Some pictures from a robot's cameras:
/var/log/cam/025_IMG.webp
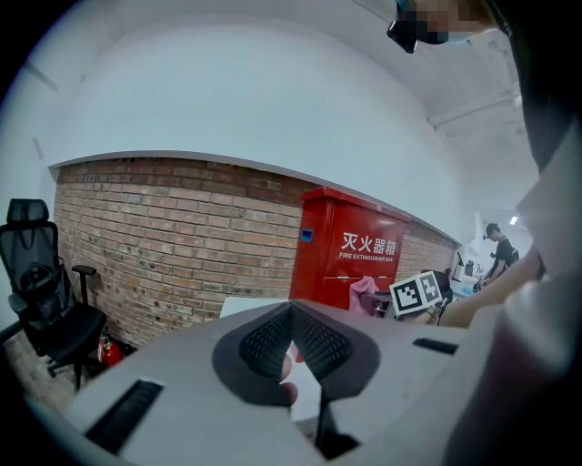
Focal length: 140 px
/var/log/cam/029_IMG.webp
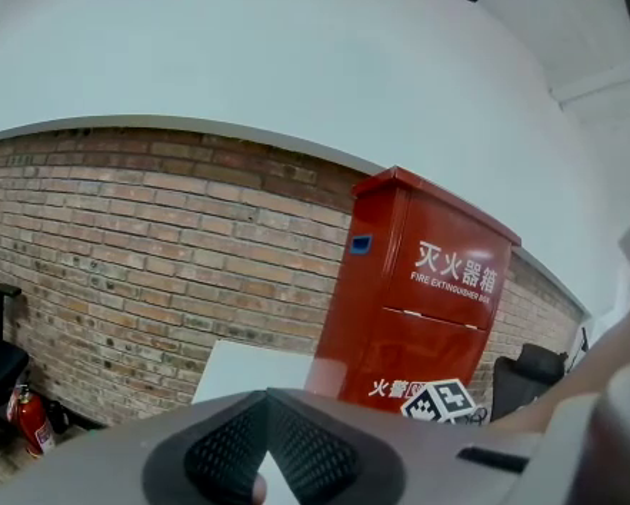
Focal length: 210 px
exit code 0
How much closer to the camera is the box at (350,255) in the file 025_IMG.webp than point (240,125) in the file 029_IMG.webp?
19.9 cm
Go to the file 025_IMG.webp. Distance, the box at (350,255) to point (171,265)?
about 84.7 cm
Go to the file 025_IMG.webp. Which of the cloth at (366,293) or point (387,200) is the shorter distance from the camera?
the cloth at (366,293)
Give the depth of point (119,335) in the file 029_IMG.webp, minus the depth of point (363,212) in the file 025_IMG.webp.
22.3 cm
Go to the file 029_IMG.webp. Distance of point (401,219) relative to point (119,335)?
about 97.7 cm
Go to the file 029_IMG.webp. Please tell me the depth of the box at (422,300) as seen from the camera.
about 36.6 cm
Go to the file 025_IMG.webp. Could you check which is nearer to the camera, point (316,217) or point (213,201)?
point (316,217)
